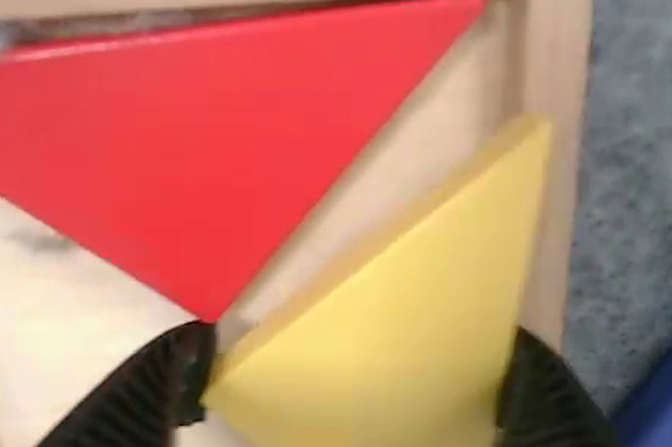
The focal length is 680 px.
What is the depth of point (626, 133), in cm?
11.9
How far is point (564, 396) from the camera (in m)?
0.102
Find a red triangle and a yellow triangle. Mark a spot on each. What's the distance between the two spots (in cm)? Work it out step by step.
Red triangle: pixel (155, 128), depth ≈ 10.4 cm
Yellow triangle: pixel (403, 399), depth ≈ 11.3 cm
Difference across the image ≈ 5.8 cm
Depth difference = 11.3 − 10.4 = 0.9 cm
Distance = √(difference across the image² + depth difference²) = √(5.8² + 0.9²) = 5.9 cm
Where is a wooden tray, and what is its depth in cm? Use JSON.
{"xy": [561, 23], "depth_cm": 10.2}
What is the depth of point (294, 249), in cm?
12.1
